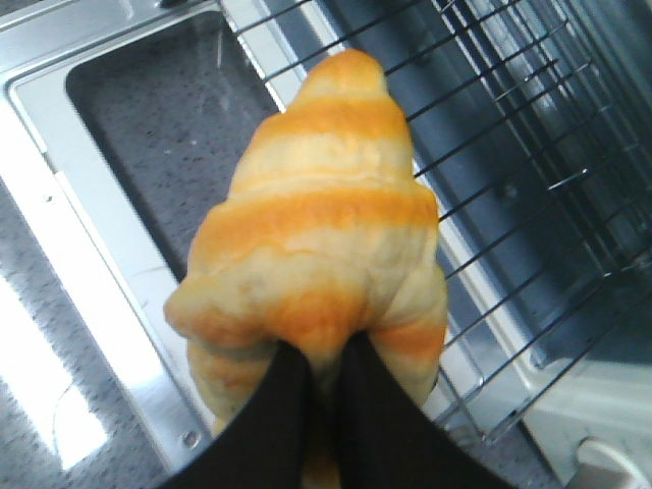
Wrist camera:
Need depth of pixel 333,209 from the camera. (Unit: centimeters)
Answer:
10.5 centimeters.
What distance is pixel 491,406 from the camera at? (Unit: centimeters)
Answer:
25.6 centimeters.
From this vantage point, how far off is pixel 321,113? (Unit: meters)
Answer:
0.116 meters.
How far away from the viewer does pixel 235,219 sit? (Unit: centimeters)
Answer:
11.0 centimeters.
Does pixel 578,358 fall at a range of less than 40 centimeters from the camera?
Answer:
Yes.
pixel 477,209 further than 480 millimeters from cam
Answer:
No.
